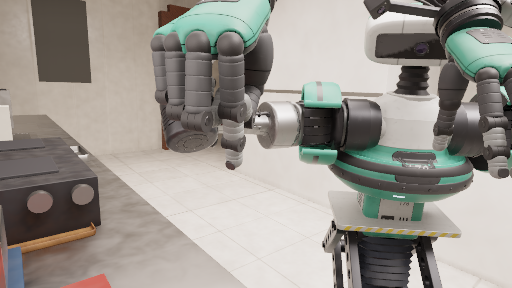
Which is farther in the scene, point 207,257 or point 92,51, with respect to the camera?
point 92,51

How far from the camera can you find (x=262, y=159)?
4.001m

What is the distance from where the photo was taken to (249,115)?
236 mm

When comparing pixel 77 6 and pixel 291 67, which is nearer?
pixel 291 67

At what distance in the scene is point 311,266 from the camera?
2.154 meters

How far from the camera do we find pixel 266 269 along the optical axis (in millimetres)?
2103

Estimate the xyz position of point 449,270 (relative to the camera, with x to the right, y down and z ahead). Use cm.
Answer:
(139.4, 91.1, 215.5)

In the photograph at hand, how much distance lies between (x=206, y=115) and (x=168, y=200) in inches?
130.45

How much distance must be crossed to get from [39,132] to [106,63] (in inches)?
136.69

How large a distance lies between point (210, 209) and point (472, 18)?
9.777 ft

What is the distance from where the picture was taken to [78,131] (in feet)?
16.565

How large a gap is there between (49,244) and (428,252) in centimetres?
87.9

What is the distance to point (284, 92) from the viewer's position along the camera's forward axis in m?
3.557

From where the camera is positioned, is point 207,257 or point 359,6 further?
point 359,6

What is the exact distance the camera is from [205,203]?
3258mm

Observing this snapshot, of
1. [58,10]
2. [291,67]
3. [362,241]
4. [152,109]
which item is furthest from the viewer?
[152,109]

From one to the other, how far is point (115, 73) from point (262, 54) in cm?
573.1

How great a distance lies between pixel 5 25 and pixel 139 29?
1.895 metres

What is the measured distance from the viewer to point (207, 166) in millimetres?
4767

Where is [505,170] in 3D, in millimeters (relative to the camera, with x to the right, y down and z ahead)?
(213, 23, 255)

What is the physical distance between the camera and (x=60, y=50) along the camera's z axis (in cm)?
471.2

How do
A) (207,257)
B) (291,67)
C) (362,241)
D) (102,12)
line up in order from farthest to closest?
(102,12)
(291,67)
(362,241)
(207,257)

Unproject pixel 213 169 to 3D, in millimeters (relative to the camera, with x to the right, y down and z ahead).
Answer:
(-654, 393, 4605)
